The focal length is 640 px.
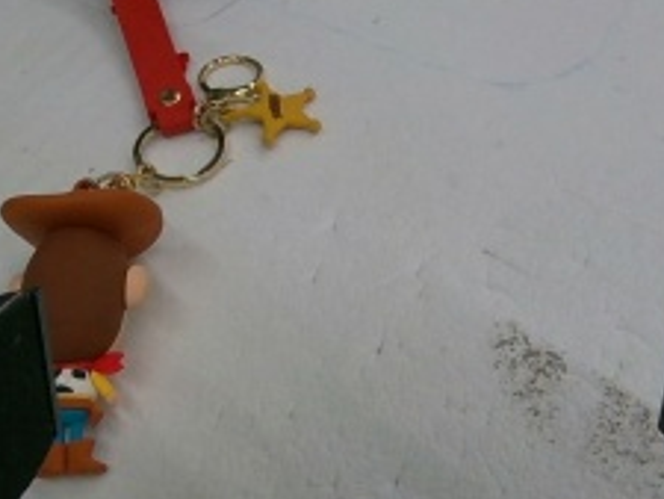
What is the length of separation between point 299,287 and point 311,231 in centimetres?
1.9

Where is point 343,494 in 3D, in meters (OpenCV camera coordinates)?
(0.002, 0.054, 0.140)

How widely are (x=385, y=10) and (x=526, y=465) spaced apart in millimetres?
175

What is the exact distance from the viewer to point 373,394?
0.154 meters

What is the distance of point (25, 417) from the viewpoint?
8.0 centimetres

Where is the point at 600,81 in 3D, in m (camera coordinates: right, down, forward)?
(0.088, -0.055, 0.221)

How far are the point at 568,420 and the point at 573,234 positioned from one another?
5.5cm

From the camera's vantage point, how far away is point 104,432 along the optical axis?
149mm

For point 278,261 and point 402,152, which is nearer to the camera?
point 278,261

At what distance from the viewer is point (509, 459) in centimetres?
14.4

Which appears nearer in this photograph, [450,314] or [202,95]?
[450,314]

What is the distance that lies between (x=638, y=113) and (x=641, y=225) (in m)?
0.047

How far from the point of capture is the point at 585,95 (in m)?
0.216

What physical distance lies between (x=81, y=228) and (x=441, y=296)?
93 millimetres

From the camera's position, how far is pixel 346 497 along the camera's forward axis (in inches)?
5.49

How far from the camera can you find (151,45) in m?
0.227

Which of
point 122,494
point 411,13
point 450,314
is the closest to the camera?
point 122,494

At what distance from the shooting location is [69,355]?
0.145m

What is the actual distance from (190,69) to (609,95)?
14.2 cm

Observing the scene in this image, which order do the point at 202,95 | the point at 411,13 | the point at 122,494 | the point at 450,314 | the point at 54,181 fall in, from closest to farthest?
the point at 122,494, the point at 450,314, the point at 54,181, the point at 202,95, the point at 411,13

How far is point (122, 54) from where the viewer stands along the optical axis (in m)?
0.239

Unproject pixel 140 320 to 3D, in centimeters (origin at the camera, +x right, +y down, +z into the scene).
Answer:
(-5.2, 1.9, 16.8)

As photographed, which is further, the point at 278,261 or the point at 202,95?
the point at 202,95
